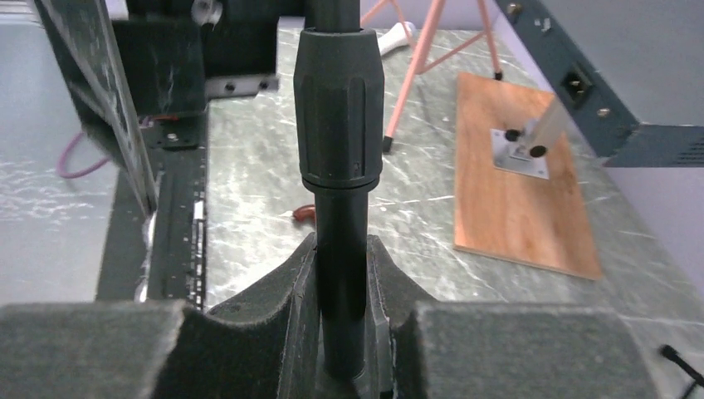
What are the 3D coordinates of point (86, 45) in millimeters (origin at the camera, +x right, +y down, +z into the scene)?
(-102, -57, 133)

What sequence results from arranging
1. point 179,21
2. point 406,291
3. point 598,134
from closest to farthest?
point 406,291 → point 179,21 → point 598,134

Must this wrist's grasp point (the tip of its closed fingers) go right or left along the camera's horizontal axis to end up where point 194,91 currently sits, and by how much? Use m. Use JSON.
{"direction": "left", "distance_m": 0.083}

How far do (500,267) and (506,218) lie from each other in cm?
8.3

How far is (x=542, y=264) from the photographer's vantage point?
52.2 centimetres

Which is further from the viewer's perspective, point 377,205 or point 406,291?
point 377,205

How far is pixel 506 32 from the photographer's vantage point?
903mm

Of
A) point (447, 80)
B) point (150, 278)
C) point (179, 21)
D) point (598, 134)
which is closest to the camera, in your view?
point (179, 21)

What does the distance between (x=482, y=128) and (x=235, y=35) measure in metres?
0.570

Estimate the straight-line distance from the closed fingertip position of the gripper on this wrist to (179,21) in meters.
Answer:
0.135

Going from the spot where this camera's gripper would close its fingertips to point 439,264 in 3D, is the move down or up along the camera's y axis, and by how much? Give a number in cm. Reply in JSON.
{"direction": "down", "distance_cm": 7.6}

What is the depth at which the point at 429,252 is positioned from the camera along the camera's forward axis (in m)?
0.522

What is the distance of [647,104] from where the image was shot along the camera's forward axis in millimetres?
250

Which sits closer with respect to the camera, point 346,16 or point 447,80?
point 346,16

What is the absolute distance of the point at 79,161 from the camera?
52.5 cm

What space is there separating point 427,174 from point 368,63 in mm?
534

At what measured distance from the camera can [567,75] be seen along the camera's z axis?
29.9 cm

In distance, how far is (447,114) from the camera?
0.711 m

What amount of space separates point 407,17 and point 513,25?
0.555 metres

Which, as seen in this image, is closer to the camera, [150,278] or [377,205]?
[150,278]

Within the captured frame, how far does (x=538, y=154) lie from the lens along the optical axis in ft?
1.921

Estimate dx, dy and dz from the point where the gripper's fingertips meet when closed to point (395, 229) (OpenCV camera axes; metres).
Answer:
(0.061, 0.029, 0.387)

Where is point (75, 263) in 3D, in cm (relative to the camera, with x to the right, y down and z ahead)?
(-34.8, 8.1, 43.8)

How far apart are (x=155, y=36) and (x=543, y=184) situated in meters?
0.610

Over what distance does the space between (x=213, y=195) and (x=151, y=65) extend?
1.213 feet

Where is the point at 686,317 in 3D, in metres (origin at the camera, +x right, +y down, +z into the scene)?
(0.476, 0.173, 0.517)

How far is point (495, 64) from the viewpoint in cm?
78.0
